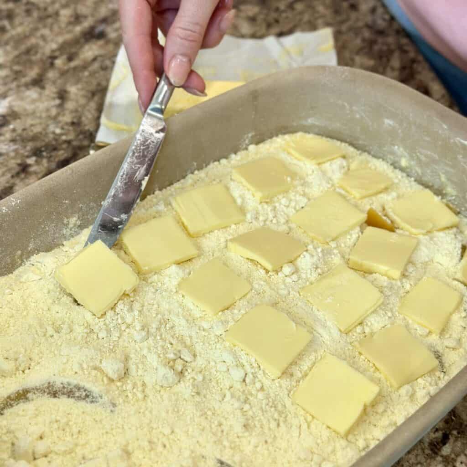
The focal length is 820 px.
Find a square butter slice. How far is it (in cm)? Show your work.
Location: (334, 393)
Edges: (302, 381), (368, 405)
Size in pixels = √((368 − 302)² + (405 − 381)²) = 70 px
Real size ≈ 3.2 cm
Distance from the camera = focal length × real size / size in pixels = 820 × 3.2 / 70 = 37.5 cm
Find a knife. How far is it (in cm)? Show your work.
Location: (133, 169)
Edges: (104, 241), (170, 82)
Size in pixels = √((170 − 104)² + (241 − 82)²) = 172 px
Real size ≈ 9.0 cm
Distance from the camera = focal length × real size / size in pixels = 820 × 9.0 / 172 = 42.9 cm
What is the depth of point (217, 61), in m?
0.56
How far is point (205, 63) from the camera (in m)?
0.55
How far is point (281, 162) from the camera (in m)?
0.47
